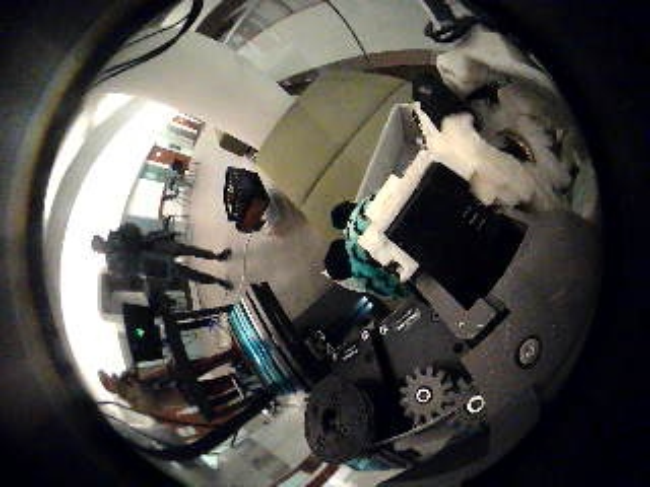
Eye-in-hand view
**Question:** Which is closest to the camera between pixel 330,167 and pixel 289,248? Tell me briefly.
**Answer:** That would be pixel 330,167.

**Question:** Which is closest to the camera between pixel 265,132 and pixel 319,191? Tell me briefly.
**Answer:** That would be pixel 319,191.

**Question:** Which is closest to the camera between pixel 198,159 and pixel 275,279? Tell me briefly.
**Answer:** That would be pixel 275,279.

**Question:** camera to pixel 261,258 distance pls
Tell me briefly.
**Answer:** I'd estimate 4.7 feet.

**Question:** Pixel 275,279 and pixel 319,191: distance? Tell me briefly.
**Answer:** They're about 3.2 feet apart.

